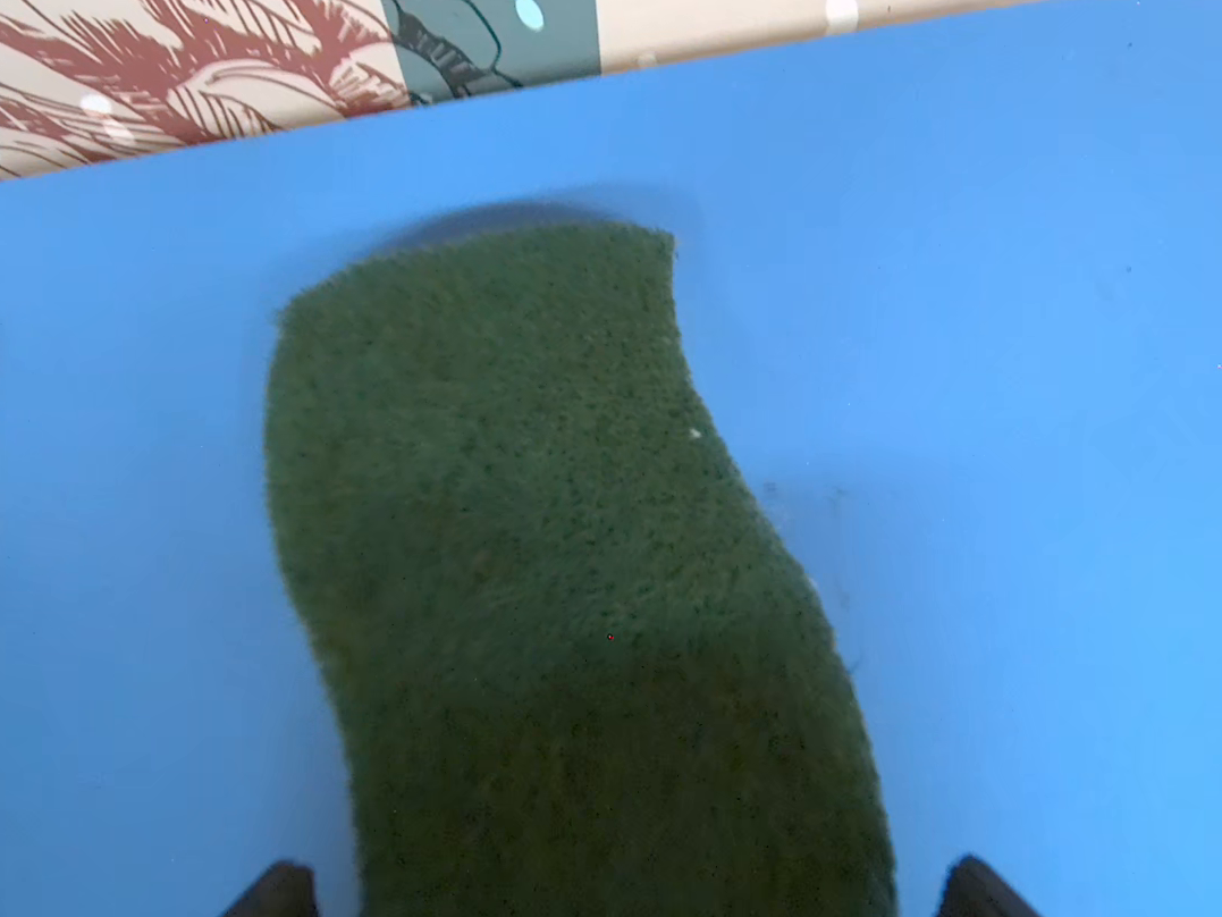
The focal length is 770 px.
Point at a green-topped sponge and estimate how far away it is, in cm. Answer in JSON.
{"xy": [626, 858], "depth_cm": 9.6}
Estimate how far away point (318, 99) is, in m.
0.336
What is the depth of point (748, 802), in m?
0.099
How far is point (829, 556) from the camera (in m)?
0.132
